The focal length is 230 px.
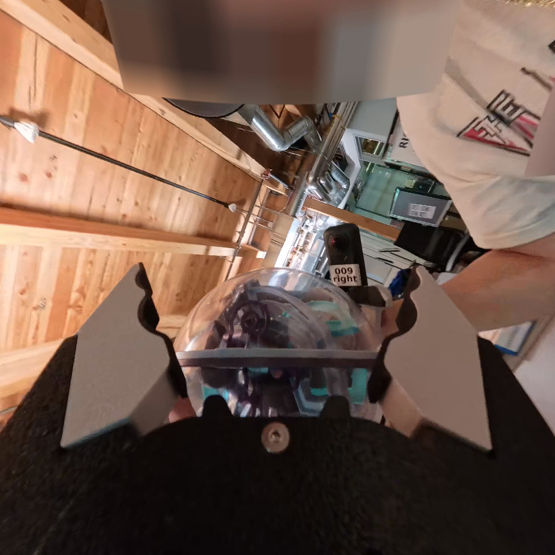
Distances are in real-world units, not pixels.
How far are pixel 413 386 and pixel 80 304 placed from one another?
3091 mm

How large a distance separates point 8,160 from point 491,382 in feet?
8.282

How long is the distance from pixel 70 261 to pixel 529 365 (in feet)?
9.635

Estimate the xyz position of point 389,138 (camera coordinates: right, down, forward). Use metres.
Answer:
(0.320, -0.396, 0.663)

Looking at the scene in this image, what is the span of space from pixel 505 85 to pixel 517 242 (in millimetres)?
167

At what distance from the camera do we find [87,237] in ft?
5.956

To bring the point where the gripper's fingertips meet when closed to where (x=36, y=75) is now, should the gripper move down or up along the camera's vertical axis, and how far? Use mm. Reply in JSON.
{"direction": "up", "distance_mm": 1288}

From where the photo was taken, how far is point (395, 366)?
0.228ft

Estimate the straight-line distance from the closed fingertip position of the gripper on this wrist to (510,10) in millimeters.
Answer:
291

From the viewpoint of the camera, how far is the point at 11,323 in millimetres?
1957

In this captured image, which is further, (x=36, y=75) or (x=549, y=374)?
(x=36, y=75)

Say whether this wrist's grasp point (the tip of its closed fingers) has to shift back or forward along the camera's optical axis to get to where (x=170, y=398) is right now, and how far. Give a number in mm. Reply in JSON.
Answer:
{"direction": "back", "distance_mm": 84}

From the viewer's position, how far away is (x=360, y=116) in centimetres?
360.6

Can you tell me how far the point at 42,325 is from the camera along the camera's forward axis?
2.164 metres

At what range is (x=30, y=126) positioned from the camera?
1441 millimetres

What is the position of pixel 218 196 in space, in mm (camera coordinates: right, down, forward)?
(-847, -1159, 3351)

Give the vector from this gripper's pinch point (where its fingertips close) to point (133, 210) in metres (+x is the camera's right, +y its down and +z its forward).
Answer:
(-1.490, -0.678, 2.255)

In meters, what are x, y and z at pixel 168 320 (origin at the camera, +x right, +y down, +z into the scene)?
(-1.580, 0.627, 3.380)

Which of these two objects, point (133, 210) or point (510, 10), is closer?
point (510, 10)

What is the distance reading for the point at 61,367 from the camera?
6.8cm

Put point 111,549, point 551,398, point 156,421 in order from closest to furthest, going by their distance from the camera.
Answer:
point 111,549
point 156,421
point 551,398

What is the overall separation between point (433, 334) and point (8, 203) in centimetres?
256.1

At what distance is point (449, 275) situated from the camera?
1.348 meters

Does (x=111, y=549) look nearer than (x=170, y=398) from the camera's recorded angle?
Yes

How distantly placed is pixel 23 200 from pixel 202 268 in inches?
86.32

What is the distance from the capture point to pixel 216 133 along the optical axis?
2.398m

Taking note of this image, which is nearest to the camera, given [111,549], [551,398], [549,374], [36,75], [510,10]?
[111,549]
